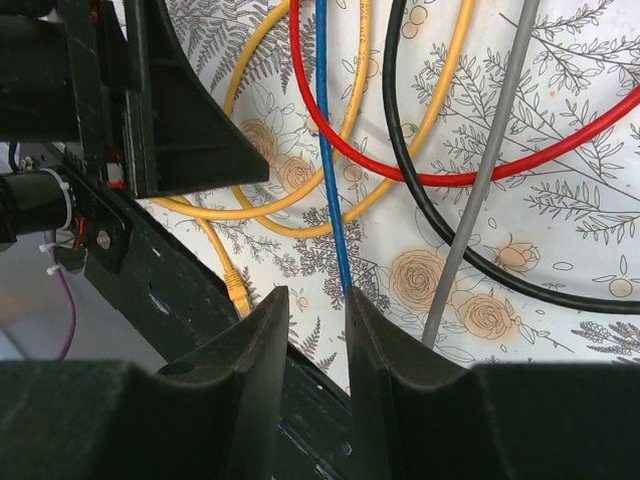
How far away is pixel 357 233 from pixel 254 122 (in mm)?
107

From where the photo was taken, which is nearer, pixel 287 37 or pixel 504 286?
pixel 504 286

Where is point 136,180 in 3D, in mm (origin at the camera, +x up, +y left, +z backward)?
(28, 85, -182)

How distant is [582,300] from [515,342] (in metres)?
0.04

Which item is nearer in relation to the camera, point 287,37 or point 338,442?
point 287,37

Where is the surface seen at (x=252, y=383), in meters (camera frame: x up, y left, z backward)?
(-0.026, 0.012, -0.071)

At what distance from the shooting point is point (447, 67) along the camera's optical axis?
0.20 metres

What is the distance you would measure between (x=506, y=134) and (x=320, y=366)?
0.20 meters

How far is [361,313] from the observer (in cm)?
11.1

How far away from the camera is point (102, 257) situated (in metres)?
0.41

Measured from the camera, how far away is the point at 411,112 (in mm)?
219

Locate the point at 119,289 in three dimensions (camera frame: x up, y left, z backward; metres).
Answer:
(-0.053, 0.213, -0.416)

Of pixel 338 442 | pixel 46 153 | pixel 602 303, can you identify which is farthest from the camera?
pixel 46 153

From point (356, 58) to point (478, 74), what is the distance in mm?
70

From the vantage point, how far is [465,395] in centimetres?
3.5

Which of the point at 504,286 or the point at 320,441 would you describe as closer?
the point at 504,286

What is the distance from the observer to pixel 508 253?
0.685 feet

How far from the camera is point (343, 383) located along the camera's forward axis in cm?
28.5

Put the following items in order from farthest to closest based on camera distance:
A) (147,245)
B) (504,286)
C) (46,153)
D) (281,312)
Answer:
(46,153) → (147,245) → (504,286) → (281,312)

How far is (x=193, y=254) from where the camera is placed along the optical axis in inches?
13.54

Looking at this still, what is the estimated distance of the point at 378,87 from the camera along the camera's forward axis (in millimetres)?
224

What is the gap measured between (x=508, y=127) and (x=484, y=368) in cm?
19.4

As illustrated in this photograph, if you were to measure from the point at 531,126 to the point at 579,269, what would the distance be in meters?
0.07
